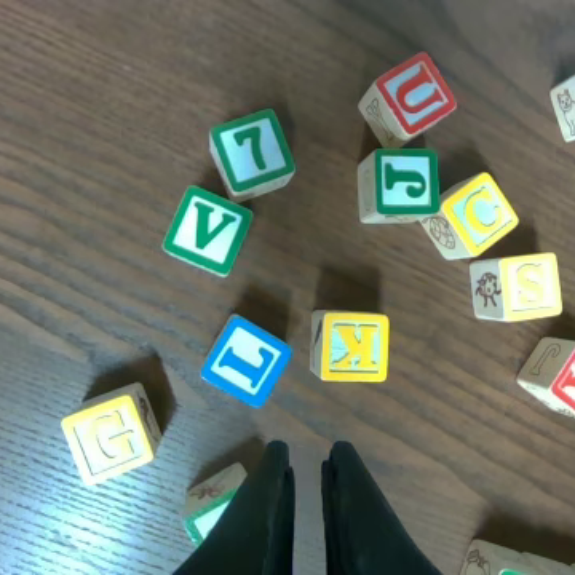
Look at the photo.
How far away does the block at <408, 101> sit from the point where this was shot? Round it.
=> Looks like 23 centimeters.
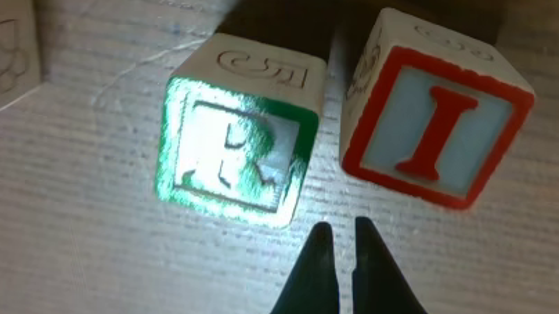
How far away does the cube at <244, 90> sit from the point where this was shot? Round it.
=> Looks like 8 centimeters.
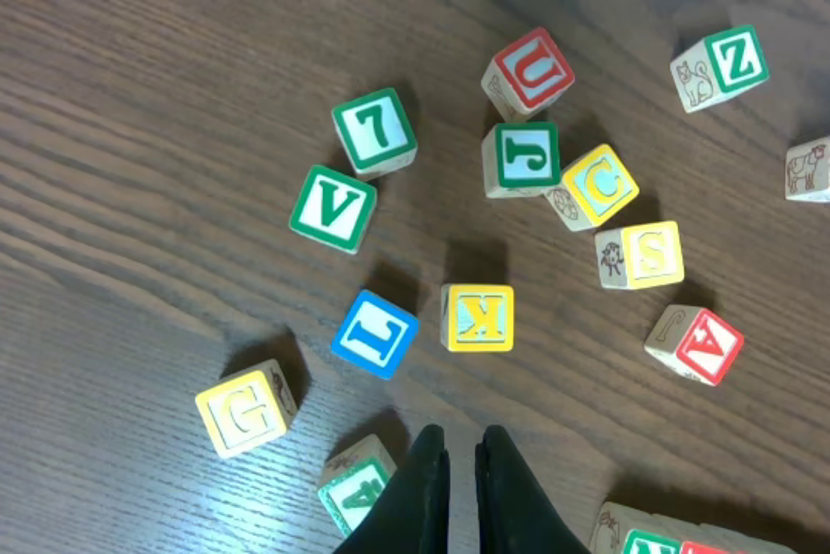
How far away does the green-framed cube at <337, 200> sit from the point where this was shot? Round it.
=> Looks like 22 centimeters.
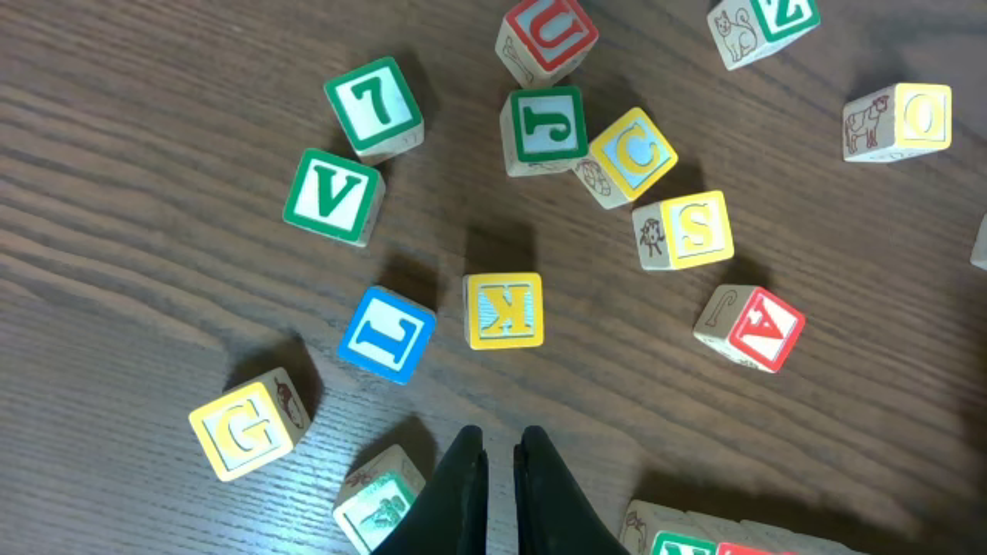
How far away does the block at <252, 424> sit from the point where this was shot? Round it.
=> Looks like 19 centimeters.
